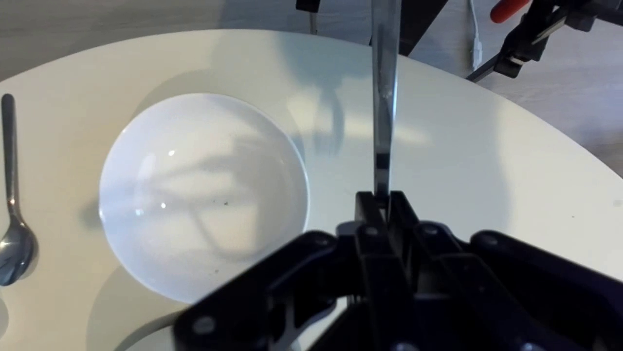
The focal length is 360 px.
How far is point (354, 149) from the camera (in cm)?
34.6
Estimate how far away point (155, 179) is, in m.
0.339
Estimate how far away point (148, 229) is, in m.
0.334
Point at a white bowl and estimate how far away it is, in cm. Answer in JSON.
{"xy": [204, 195], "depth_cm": 34.3}
